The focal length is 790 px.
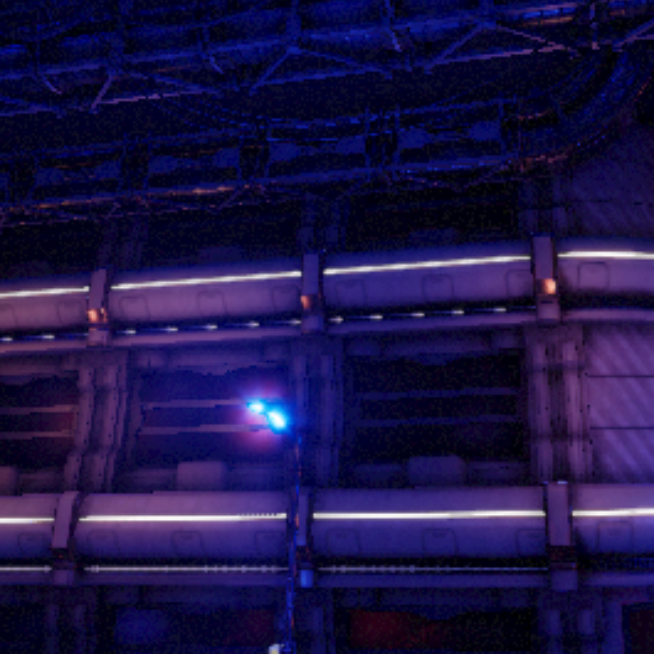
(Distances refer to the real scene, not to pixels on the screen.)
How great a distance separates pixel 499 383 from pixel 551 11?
352 inches

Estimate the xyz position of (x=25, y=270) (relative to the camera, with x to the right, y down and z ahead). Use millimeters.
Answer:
(-7036, -1582, 20471)

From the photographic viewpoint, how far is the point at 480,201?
55.8 feet

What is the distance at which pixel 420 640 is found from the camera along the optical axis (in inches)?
631

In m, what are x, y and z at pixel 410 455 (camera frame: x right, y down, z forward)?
(1.83, 2.48, 16.68)

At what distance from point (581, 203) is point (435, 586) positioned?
7.96m

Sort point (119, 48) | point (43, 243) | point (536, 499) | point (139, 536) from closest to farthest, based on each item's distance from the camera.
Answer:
point (119, 48)
point (536, 499)
point (139, 536)
point (43, 243)

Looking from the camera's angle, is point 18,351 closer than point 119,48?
No

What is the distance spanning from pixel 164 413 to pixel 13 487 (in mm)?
3574

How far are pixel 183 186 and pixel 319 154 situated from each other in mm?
2696

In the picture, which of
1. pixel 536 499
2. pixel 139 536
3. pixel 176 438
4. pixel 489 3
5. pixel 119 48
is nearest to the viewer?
pixel 489 3

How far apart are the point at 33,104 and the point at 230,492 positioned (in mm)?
8422

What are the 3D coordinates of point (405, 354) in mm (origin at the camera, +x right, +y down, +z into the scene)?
(1764, 472, 16939)

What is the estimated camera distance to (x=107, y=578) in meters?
17.5

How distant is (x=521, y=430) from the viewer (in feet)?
52.3

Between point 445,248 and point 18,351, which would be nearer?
point 445,248

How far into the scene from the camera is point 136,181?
1579cm

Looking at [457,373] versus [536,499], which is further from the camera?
[457,373]

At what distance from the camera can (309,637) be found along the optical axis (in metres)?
16.5

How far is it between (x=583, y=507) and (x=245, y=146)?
913 cm

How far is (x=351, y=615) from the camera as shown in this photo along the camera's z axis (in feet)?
54.4

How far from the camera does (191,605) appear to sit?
1766 cm

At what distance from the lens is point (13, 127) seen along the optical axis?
1922 centimetres
